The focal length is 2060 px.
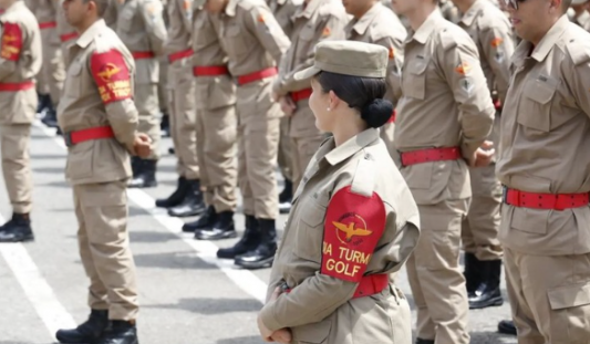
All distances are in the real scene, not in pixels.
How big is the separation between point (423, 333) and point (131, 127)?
6.78 feet

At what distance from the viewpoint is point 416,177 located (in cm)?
1152

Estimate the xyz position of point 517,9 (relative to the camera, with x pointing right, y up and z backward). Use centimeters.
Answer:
(103, 75, -951)

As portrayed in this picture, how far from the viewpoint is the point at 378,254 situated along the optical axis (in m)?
7.12

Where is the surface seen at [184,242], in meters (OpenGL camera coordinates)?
(-0.96, -0.61, -17.84)

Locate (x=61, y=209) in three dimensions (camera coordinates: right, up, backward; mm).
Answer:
(-2279, -367, -20132)

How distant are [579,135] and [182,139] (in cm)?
1099

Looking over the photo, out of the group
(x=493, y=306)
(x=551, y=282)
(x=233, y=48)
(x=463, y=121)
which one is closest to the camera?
(x=551, y=282)

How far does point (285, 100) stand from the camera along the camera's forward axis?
50.0 feet

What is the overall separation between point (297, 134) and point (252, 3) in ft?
5.62

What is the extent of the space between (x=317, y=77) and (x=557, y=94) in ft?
7.47

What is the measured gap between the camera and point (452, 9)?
70.6 ft

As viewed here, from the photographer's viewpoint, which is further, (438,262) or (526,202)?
(438,262)

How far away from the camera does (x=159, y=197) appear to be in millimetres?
21189

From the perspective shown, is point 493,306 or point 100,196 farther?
point 493,306

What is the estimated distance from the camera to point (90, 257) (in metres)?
12.5

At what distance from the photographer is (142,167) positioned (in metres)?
22.2

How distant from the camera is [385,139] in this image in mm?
13954

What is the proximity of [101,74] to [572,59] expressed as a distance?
352 cm

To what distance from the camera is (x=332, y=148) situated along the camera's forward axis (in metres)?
7.42

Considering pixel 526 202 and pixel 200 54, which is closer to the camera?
pixel 526 202

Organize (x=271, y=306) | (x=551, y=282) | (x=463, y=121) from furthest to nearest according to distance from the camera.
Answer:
1. (x=463, y=121)
2. (x=551, y=282)
3. (x=271, y=306)

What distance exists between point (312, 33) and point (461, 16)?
1.11 m
